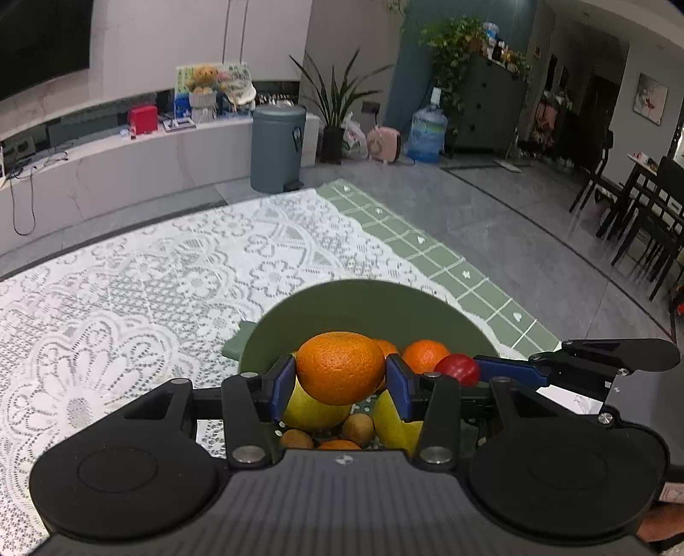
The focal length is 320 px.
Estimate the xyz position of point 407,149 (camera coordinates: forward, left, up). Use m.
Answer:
(2.235, -0.489, 1.034)

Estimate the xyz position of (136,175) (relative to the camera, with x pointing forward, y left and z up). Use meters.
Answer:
(1.168, 0.940, 0.501)

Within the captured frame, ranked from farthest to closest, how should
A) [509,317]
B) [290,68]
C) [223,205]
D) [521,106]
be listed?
1. [521,106]
2. [290,68]
3. [223,205]
4. [509,317]

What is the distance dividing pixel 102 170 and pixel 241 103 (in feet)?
2.58

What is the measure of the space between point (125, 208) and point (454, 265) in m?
1.47

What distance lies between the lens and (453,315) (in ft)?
0.88

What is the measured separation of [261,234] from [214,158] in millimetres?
1182

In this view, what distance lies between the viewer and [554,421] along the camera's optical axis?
2.45 inches

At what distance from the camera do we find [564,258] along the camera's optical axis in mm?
1508

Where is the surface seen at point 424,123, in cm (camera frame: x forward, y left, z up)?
(203.9, -58.8, 117.1)

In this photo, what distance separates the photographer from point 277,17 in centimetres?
126.7

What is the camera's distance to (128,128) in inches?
47.20

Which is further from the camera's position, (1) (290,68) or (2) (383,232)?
(1) (290,68)

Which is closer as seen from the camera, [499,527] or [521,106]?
[499,527]

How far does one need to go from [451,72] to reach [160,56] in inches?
80.49

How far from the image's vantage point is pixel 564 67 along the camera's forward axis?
124.30 inches

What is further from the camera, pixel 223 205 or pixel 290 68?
pixel 290 68

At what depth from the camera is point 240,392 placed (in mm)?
92

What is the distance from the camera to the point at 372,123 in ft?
7.12

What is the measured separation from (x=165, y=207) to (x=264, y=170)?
1.652ft

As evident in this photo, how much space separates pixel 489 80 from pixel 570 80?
3097mm

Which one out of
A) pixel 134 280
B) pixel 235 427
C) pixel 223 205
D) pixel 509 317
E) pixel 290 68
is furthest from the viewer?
pixel 290 68

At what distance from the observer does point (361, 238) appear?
0.48 m
